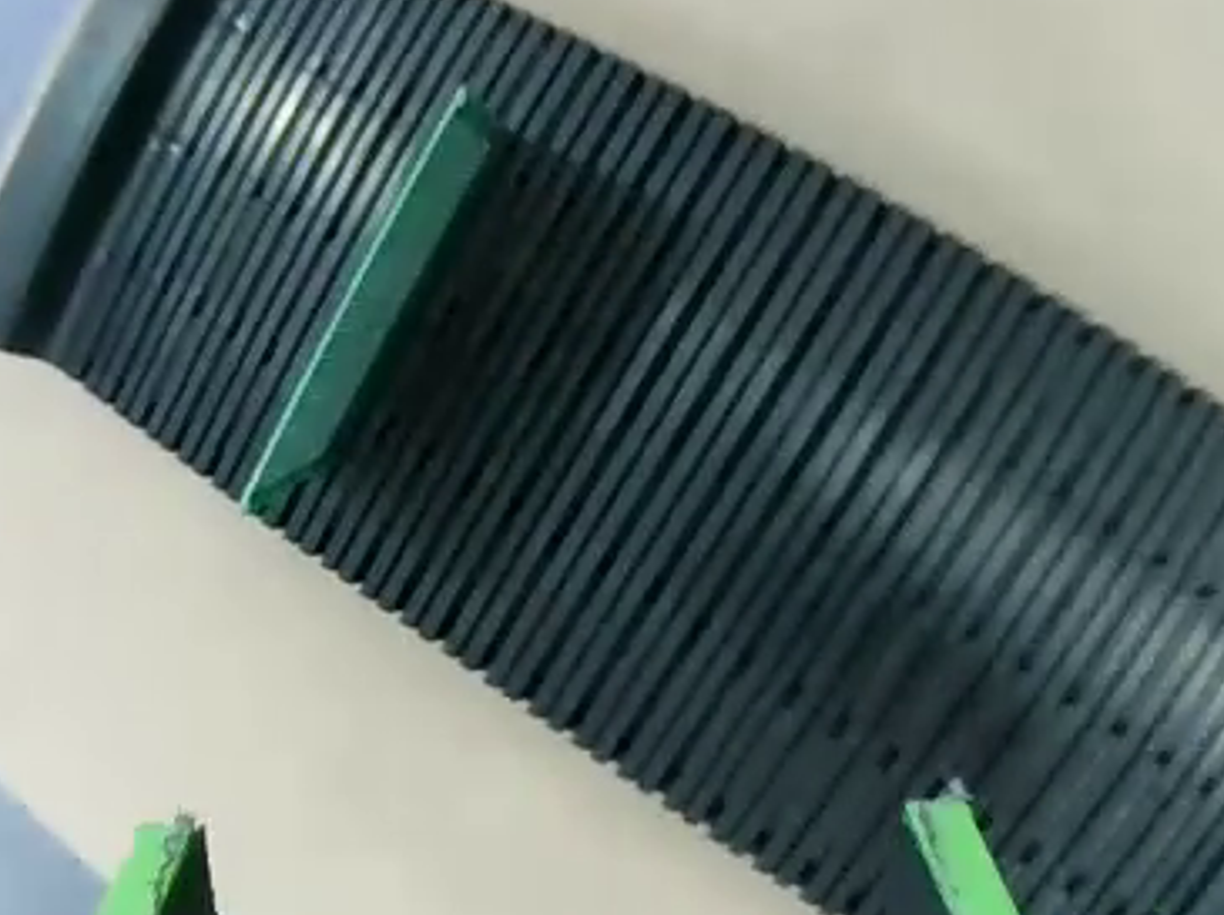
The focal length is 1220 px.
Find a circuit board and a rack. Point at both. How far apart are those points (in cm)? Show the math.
Circuit board: at (370, 299), depth ≈ 33.1 cm
Rack: at (833, 547), depth ≈ 32.3 cm
Difference across the image ≈ 14.4 cm
Depth difference = 33.1 - 32.3 = 0.8 cm
Straight-line distance = √(difference across the image² + depth difference²) = √(14.4² + 0.8²) = 14.4 cm
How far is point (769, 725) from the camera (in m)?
0.33
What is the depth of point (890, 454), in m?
0.32
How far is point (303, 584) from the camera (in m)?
0.39
